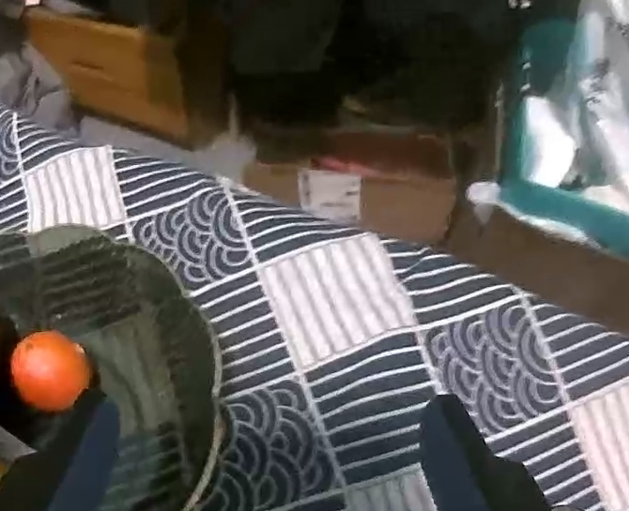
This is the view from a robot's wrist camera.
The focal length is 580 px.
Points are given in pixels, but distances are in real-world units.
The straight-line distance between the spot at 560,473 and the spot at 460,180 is 18 inches.
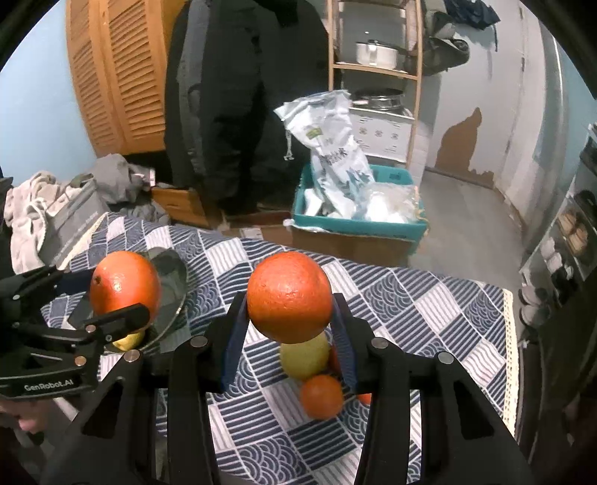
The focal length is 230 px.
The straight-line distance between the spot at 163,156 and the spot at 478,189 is 81 inches.
